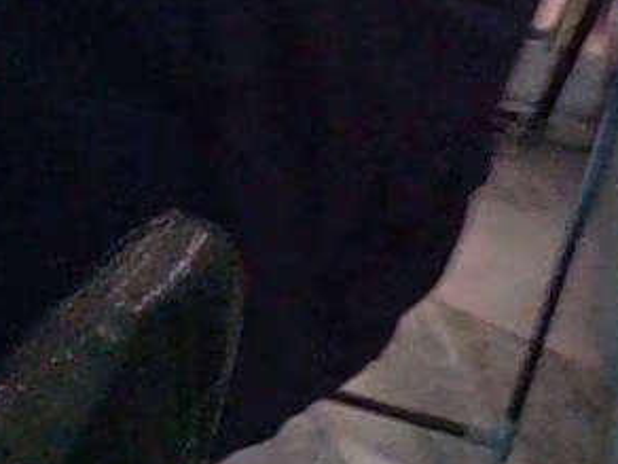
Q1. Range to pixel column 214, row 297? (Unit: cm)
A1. 9.0 cm

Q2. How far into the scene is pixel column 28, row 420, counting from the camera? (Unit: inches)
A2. 2.6 in

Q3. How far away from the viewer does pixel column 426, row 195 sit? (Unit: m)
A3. 0.474 m

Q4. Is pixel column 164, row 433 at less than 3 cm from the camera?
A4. nope

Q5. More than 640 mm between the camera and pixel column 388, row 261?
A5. nope

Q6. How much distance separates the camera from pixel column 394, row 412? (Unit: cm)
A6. 94.1 cm

